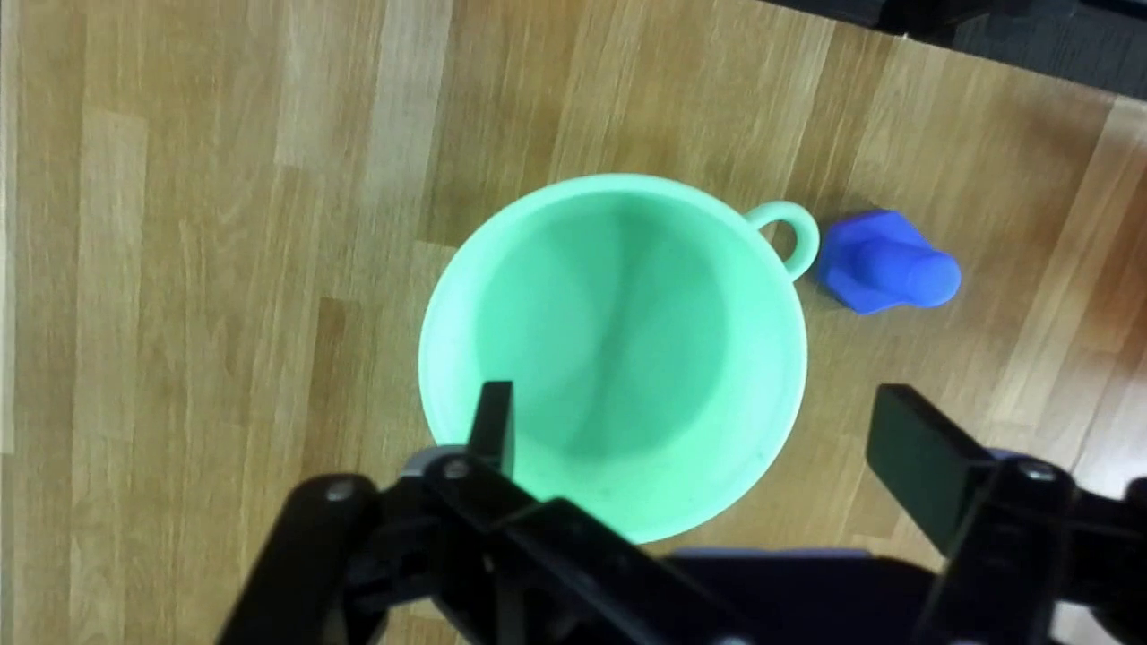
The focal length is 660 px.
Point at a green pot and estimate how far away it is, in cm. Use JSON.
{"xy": [615, 301], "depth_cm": 31.4}
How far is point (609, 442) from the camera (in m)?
0.332
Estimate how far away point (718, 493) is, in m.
0.279
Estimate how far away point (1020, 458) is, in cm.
12.2
